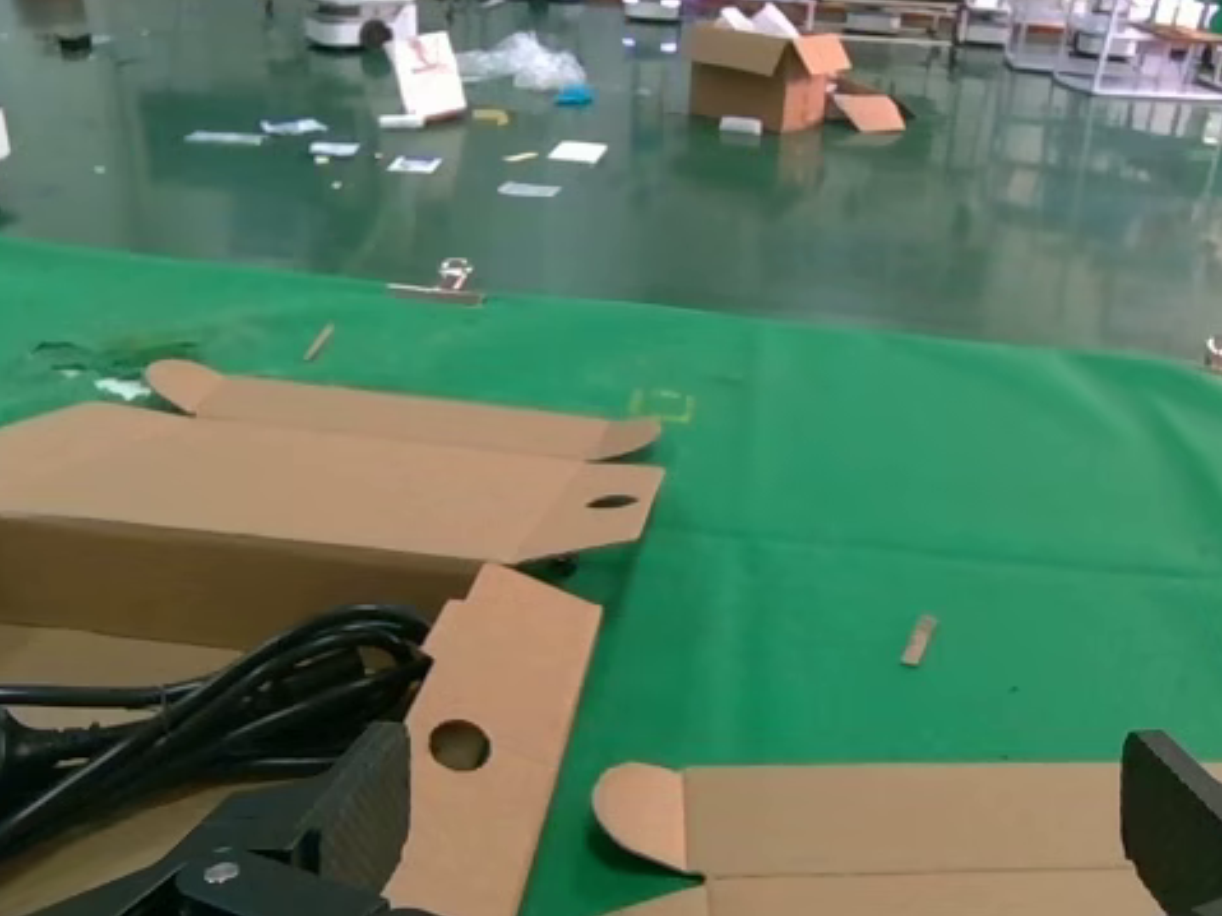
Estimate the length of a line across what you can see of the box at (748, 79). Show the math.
Real span: about 56.1 cm
Endpoints: (691, 74), (826, 86)
Span in the image = sqrt((826 - 691)^2 + (86 - 74)^2) = 136 px
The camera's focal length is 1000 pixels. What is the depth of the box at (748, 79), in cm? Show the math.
Distance = focal length * real span / span in the image = 1000 * 56.1 / 136 = 412.5 cm
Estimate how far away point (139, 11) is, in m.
4.988
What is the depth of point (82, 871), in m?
0.317
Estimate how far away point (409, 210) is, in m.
3.076
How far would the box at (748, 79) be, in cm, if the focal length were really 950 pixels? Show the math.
Distance = focal length * real span / span in the image = 950 * 56.1 / 136 = 391.9 cm
